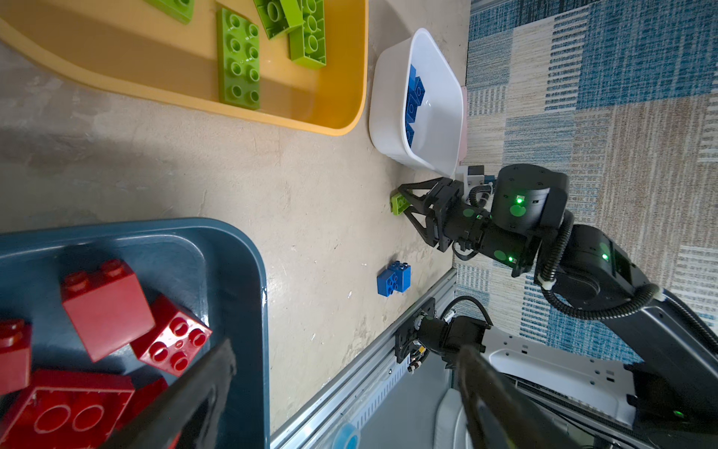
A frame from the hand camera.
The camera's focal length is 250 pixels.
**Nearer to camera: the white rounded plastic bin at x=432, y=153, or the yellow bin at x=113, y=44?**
the yellow bin

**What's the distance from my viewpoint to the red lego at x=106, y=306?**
6 inches

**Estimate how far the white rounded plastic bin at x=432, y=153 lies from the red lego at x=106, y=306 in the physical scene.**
20 inches

